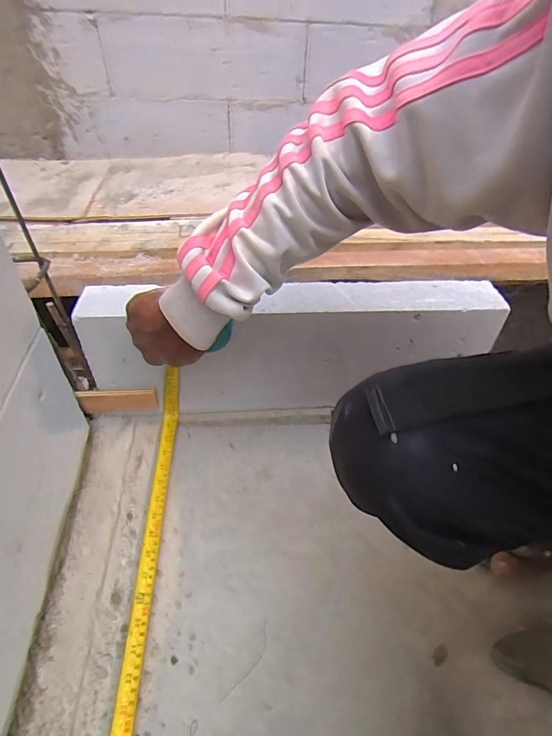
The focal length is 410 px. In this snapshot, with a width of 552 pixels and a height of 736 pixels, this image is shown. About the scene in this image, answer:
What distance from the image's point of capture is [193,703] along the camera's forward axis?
439mm

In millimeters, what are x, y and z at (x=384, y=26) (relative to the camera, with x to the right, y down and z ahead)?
(324, -1016, 1225)

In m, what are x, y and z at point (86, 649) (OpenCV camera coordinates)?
(-0.209, 0.310, 0.454)

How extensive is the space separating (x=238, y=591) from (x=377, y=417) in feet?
1.241

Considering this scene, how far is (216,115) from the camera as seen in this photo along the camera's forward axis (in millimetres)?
1344

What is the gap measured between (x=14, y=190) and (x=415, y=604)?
4.201 ft

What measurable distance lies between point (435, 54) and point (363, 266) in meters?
0.624

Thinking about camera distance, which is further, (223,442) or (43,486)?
(223,442)

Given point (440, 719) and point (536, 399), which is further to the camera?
point (440, 719)

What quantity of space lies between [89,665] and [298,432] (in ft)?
1.346

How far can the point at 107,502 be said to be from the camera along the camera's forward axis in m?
0.575

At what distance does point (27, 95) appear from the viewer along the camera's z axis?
125.7cm

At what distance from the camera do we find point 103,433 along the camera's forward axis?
64.6 centimetres

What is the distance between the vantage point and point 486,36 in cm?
23.3

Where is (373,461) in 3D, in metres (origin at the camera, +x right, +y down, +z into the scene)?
(0.063, 0.061, 0.267)

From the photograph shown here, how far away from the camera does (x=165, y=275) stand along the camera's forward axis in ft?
2.793

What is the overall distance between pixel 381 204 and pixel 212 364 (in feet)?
1.144

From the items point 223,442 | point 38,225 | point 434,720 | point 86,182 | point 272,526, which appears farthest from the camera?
point 86,182

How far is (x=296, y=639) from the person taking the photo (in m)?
0.482

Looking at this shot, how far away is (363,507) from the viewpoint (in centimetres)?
30.7

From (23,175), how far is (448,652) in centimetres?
143.8

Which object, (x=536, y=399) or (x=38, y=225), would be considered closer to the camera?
(x=536, y=399)

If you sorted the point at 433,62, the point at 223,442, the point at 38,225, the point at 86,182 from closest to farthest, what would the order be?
the point at 433,62, the point at 223,442, the point at 38,225, the point at 86,182
